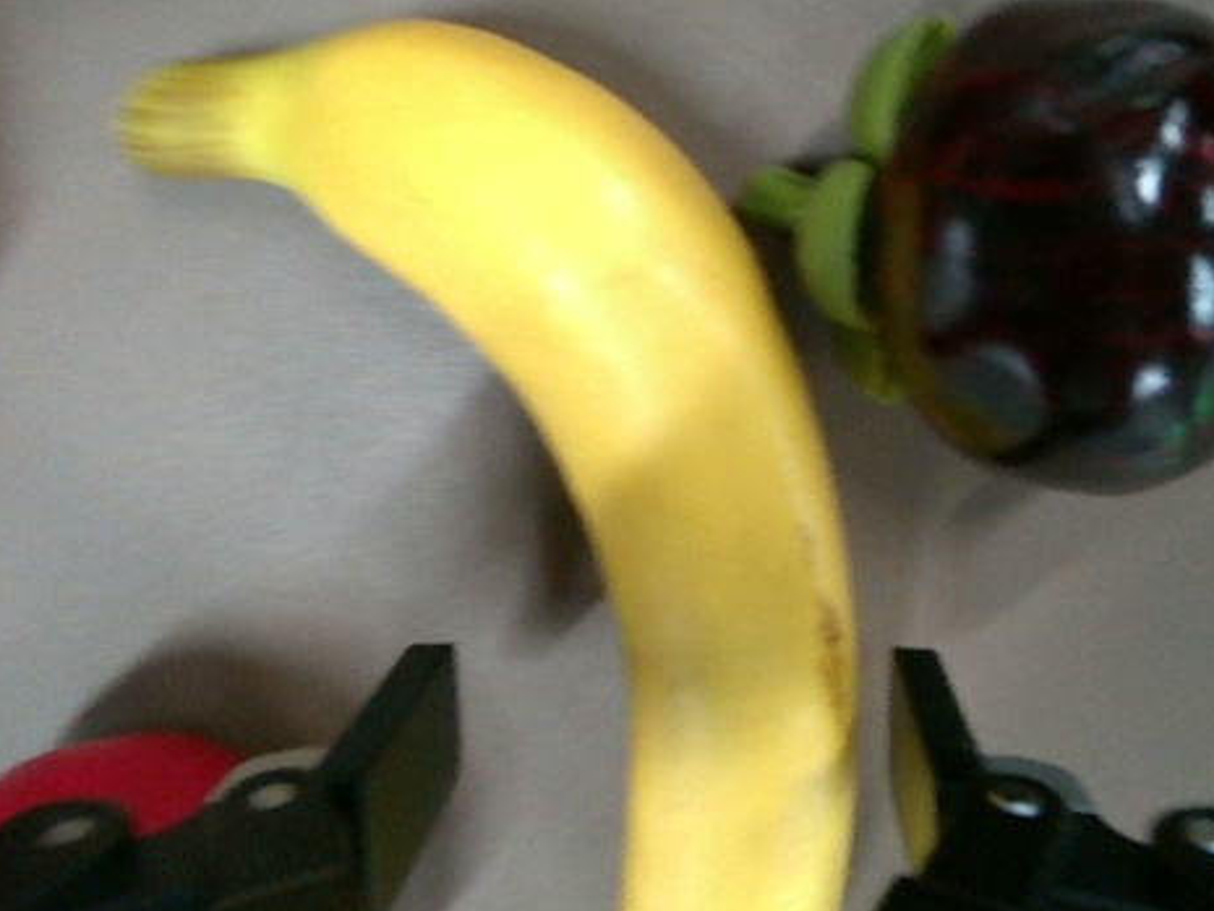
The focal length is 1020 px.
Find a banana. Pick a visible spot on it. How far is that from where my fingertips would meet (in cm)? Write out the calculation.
Where the fingertips would meet: at (670, 725), depth ~ 16.4 cm
Banana: at (473, 163), depth ~ 12.8 cm
Ahead = object depth - fingertip depth = 12.8 - 16.4 = -3.6 cm
Right of the fingertips ~ -2.3 cm
Down from the fingertips ~ -8.5 cm
Distance = sqrt(ahead**2 + right**2 + down**2) = sqrt((-3.6)**2 + (-2.3)**2 + (-8.5)**2) = 9.5 cm
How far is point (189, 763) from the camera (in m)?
0.162
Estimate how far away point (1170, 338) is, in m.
0.109
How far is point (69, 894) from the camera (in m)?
0.096
